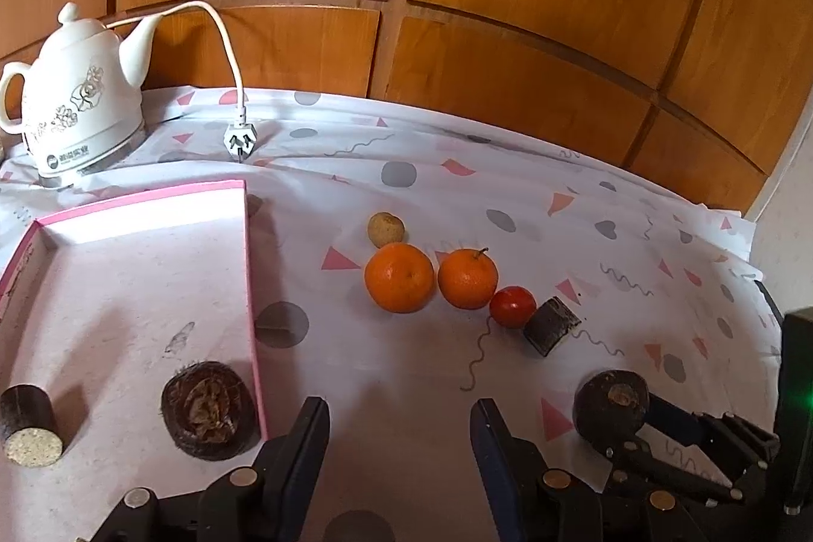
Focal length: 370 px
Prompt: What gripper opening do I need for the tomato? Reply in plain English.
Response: Close to 2.7cm.

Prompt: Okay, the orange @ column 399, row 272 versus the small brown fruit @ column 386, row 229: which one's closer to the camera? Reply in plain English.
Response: The orange is closer to the camera.

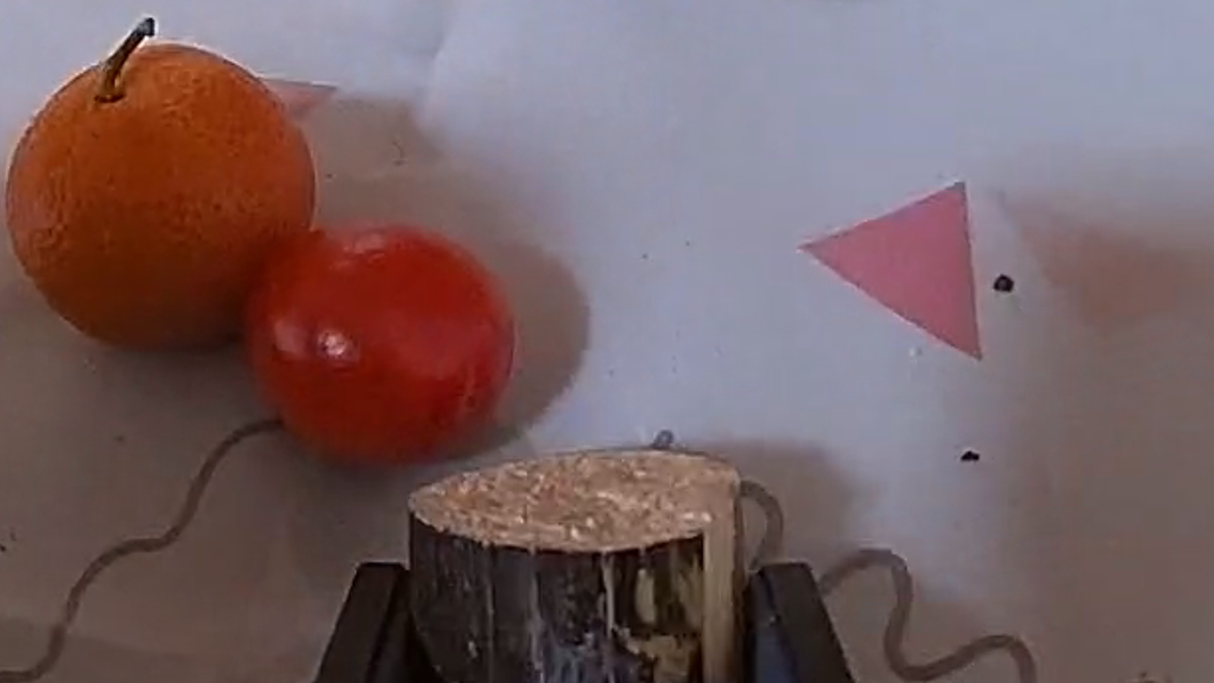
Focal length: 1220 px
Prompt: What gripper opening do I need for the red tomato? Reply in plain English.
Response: Close to 3.0cm.

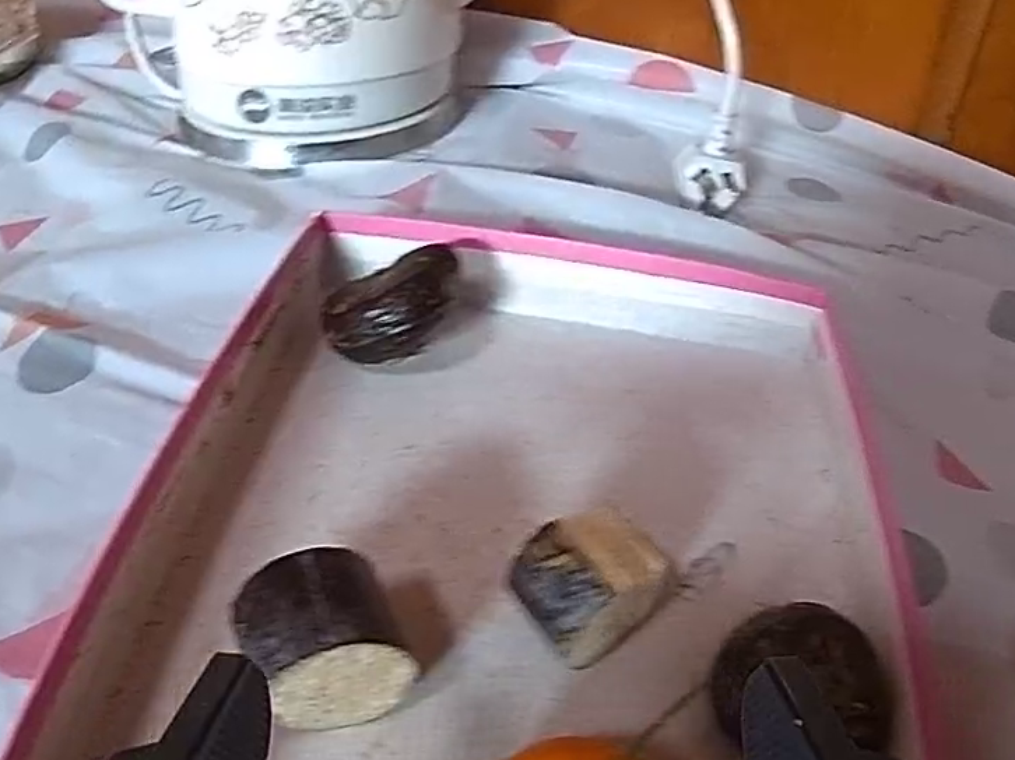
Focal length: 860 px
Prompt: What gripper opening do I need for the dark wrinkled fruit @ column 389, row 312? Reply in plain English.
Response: Close to 2.8cm.

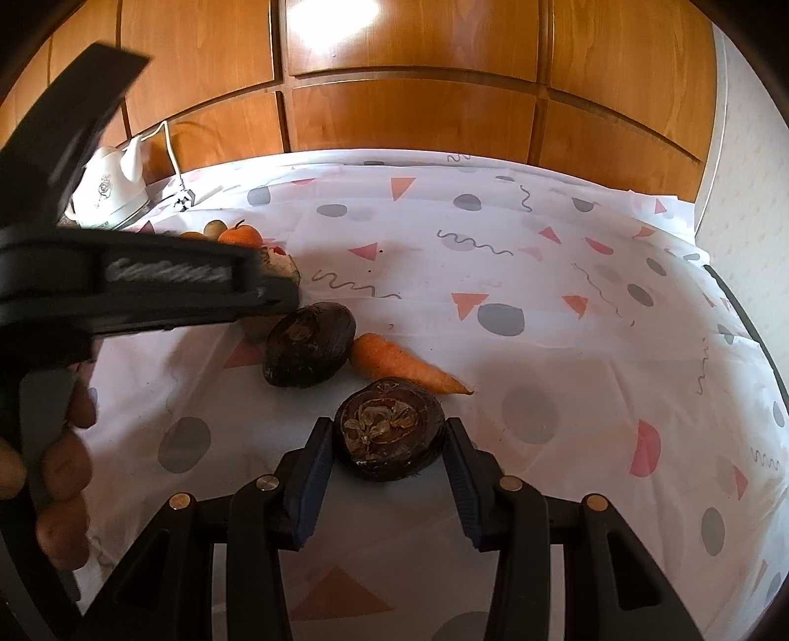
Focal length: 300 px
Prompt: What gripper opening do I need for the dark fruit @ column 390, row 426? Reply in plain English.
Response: Close to 4.4cm.

